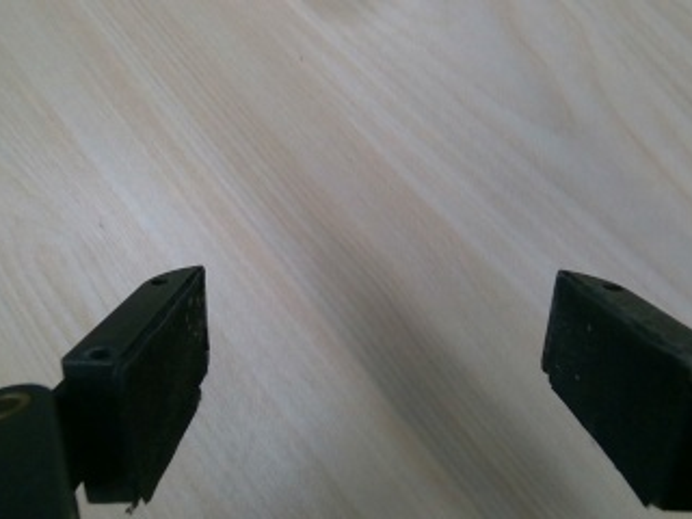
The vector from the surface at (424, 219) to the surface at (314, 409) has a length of 0.07 meters.
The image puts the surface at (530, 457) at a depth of 0.14 meters.
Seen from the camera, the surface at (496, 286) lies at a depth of 0.15 meters.
